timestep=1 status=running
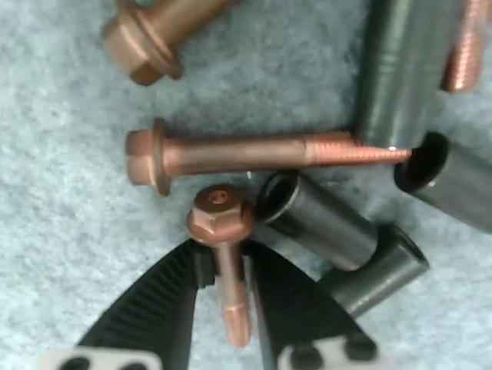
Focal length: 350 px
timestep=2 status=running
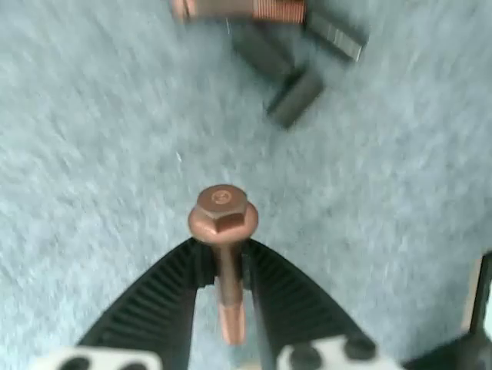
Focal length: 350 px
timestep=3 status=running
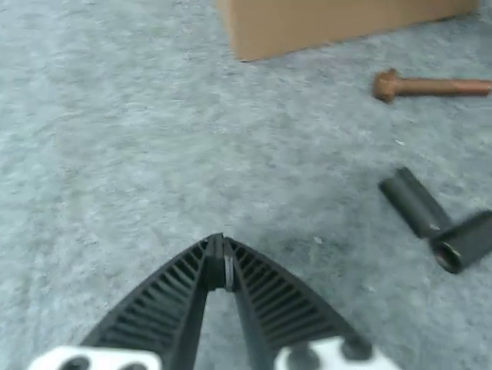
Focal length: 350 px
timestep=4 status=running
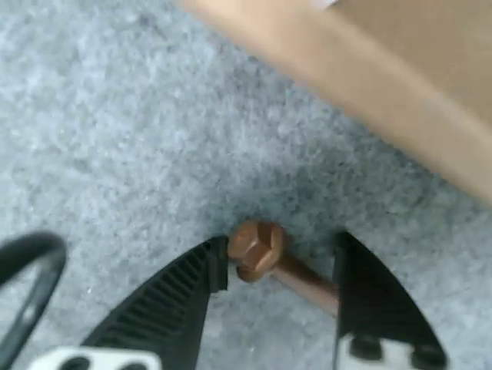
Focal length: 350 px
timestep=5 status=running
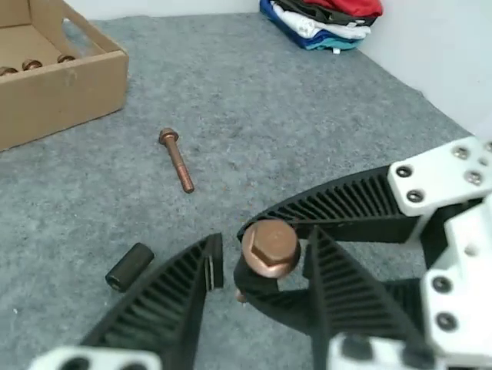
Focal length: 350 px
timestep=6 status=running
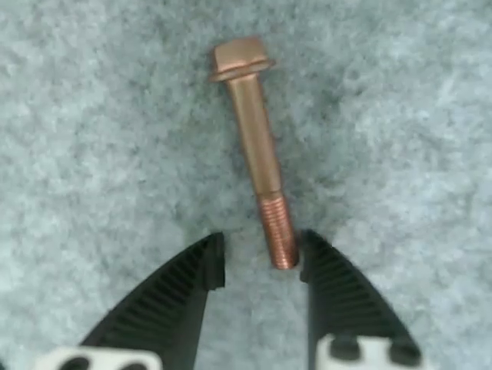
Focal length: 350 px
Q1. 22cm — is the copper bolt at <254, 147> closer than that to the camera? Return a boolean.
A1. true

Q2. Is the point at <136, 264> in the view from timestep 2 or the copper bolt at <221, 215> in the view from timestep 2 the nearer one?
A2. copper bolt at <221, 215> in the view from timestep 2

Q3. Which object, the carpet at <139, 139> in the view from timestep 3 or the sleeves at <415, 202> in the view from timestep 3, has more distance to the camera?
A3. carpet

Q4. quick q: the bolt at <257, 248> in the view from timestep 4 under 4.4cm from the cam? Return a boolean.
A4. false

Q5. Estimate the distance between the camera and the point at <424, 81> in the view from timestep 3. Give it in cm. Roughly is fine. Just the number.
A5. 22

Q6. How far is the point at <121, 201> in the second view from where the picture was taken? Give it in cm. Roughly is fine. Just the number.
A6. 23

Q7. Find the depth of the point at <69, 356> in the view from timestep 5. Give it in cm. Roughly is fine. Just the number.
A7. 7

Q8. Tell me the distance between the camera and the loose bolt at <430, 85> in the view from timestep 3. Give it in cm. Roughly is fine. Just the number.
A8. 22

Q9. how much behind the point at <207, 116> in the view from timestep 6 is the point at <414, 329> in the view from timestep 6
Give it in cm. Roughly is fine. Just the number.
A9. 2

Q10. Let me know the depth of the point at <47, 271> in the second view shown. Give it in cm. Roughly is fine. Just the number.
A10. 24

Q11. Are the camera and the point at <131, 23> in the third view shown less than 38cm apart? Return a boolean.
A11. true

